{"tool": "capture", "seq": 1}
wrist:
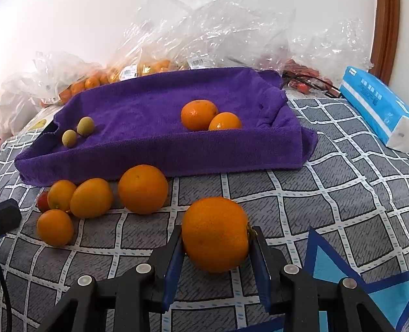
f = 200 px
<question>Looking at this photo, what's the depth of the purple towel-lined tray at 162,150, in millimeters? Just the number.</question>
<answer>165</answer>
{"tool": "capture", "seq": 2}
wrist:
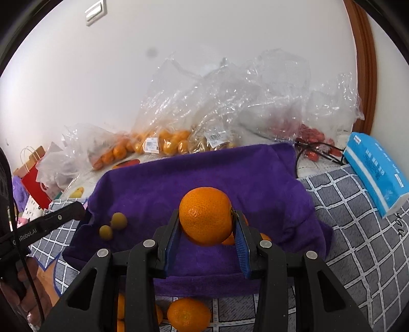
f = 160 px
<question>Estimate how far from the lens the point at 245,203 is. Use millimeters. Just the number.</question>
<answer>210</answer>
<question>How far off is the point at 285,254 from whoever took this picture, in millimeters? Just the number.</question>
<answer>70</answer>
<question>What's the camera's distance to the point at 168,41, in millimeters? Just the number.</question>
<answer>282</answer>
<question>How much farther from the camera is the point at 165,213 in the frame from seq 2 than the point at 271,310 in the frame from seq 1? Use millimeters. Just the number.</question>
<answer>163</answer>
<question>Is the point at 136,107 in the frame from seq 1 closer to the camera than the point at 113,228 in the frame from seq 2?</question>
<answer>no</answer>
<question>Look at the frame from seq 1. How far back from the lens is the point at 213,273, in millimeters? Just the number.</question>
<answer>109</answer>
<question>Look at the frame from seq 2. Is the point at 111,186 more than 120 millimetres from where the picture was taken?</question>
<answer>yes</answer>
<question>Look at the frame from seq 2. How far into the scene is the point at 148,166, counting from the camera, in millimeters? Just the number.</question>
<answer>281</answer>
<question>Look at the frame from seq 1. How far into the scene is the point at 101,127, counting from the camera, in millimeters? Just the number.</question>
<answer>256</answer>
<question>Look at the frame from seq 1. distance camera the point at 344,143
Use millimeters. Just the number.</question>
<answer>195</answer>
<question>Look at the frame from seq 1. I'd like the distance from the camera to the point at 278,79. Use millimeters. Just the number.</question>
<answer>312</answer>
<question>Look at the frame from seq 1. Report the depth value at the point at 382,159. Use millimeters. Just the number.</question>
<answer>160</answer>
